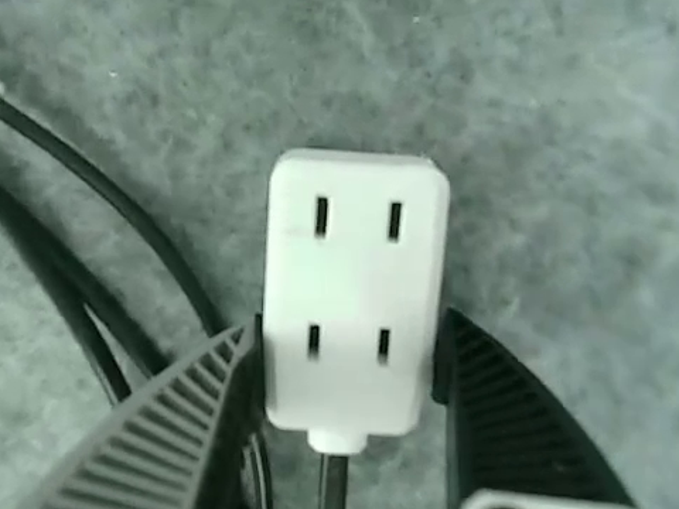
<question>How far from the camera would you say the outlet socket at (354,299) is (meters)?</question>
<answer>Approx. 0.107 meters.</answer>
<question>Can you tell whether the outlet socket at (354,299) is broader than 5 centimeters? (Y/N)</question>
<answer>N.</answer>
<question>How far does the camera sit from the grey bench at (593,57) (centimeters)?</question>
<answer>Approx. 11.5 centimeters.</answer>
